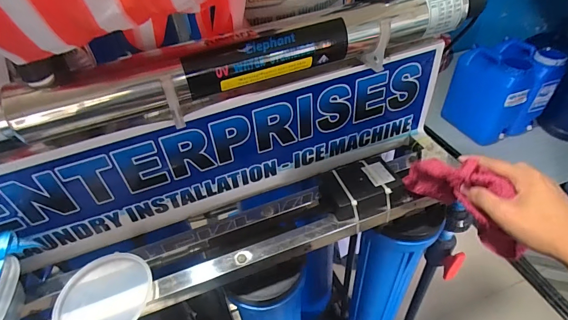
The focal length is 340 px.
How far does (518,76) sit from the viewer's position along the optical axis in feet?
4.970

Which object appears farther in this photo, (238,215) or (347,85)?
(238,215)

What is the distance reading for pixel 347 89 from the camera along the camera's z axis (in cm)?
46.5

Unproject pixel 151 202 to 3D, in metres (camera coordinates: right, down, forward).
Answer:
(-0.183, 0.058, 0.460)

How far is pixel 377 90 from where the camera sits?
48.6 cm

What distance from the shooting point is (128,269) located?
1.389 ft

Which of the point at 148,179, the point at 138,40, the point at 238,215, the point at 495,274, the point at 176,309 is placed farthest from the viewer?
the point at 495,274

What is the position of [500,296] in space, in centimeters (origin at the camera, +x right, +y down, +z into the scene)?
(78.6, 49.4, 129.4)

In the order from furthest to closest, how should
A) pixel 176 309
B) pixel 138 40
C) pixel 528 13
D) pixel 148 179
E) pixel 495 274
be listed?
pixel 528 13 > pixel 495 274 > pixel 176 309 > pixel 148 179 > pixel 138 40

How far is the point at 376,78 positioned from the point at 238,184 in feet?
0.802

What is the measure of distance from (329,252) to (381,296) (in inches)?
11.74

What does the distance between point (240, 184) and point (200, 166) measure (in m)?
0.074

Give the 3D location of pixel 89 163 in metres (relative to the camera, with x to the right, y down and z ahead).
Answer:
(-0.229, 0.005, 0.390)

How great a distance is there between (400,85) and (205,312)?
1.669ft

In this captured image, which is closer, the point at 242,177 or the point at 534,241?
the point at 534,241

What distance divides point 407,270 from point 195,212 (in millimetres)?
373

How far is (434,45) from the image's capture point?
0.476 metres

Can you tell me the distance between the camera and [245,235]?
498 mm

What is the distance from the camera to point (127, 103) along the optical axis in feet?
1.305

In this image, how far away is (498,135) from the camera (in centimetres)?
174.9

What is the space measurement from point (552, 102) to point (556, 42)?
294mm

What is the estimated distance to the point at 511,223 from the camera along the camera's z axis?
0.352 meters
